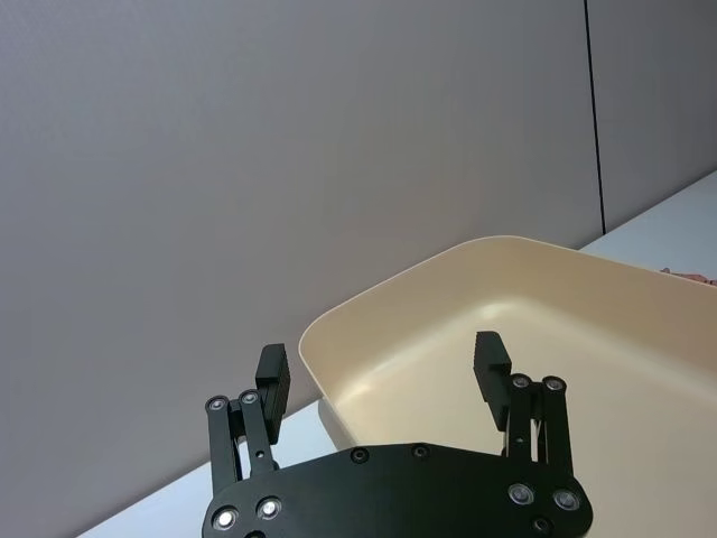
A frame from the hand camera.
Prompt: What's the distance to pixel (259, 299) from the camera position, in inches? Round it. Tell me briefly.
Response: Pixel (259, 299) lies at roughly 14 inches from the camera.

Prompt: What's the distance to pixel (492, 433) from the camera position, in inches? Round it. Tell me briefly.
Response: Pixel (492, 433) lies at roughly 13 inches from the camera.

Prompt: What's the distance to pixel (525, 34) from the camera position, in inches? Round it. Tell me briefly.
Response: Pixel (525, 34) lies at roughly 17 inches from the camera.

Prompt: What's the distance to pixel (20, 508) from the camera position, in inches? Round it. Tell me briefly.
Response: Pixel (20, 508) lies at roughly 12 inches from the camera.

Prompt: What's the distance to pixel (593, 439) from the camera position, in inches? Round it. Tell me briefly.
Response: Pixel (593, 439) lies at roughly 12 inches from the camera.

